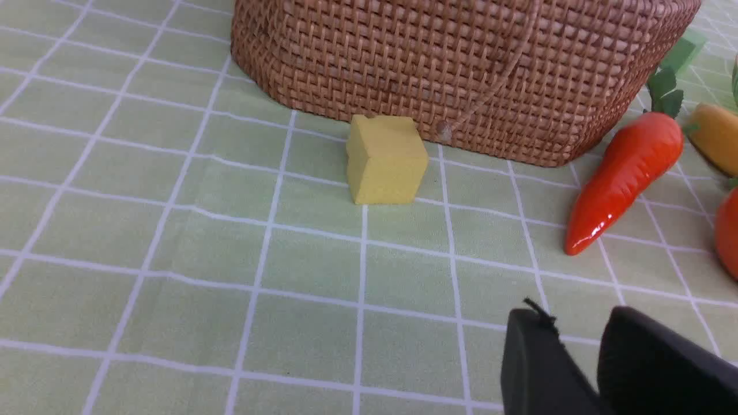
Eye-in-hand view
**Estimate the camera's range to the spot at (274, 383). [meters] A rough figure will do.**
It's 0.20 meters away.

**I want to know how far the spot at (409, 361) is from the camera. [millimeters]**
Its depth is about 225 millimeters.

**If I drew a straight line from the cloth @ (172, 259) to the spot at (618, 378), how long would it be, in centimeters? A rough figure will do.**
Estimated: 18 centimeters.

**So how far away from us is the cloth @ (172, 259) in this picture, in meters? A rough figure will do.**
Somewhere near 0.23 meters.

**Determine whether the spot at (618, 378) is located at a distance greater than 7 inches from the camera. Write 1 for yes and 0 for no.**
0

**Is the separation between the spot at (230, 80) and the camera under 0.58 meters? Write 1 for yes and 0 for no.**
1

